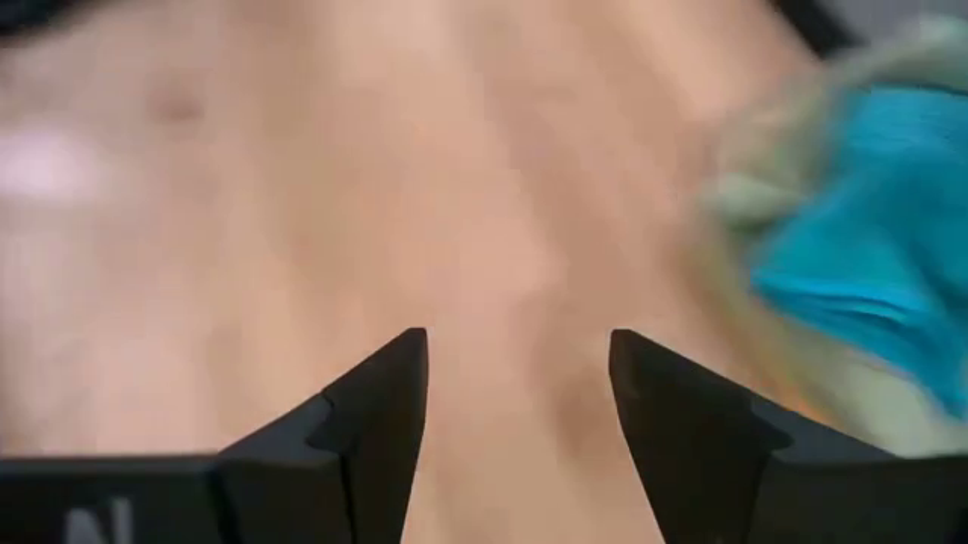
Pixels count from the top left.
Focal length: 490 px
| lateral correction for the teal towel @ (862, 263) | Right. |
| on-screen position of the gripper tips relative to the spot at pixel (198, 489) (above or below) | Above. |
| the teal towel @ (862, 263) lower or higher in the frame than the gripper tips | Higher. |
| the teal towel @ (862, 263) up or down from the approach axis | Down. |
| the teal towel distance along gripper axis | 6.4 in. |
